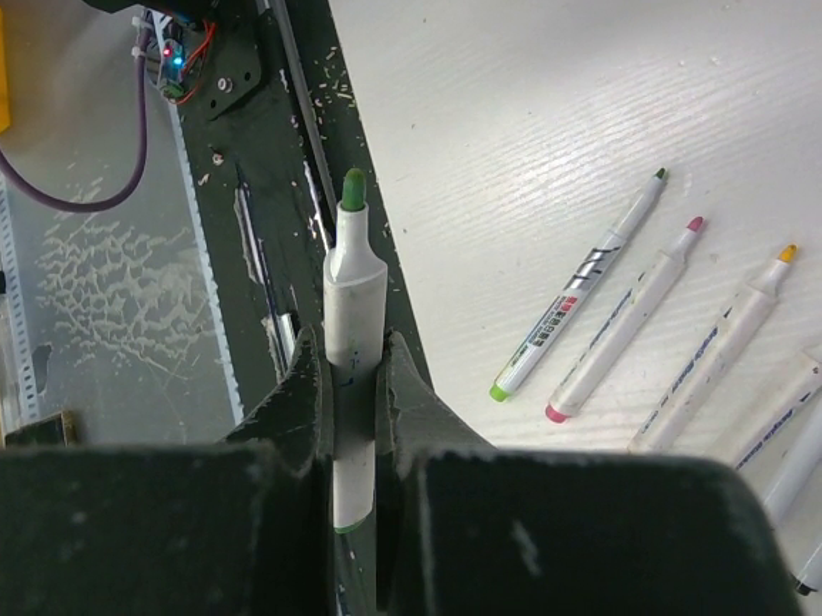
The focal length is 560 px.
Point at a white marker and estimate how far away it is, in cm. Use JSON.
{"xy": [640, 301], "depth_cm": 23.6}
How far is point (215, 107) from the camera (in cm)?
40.8
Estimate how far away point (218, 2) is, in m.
0.400
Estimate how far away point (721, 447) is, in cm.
22.4
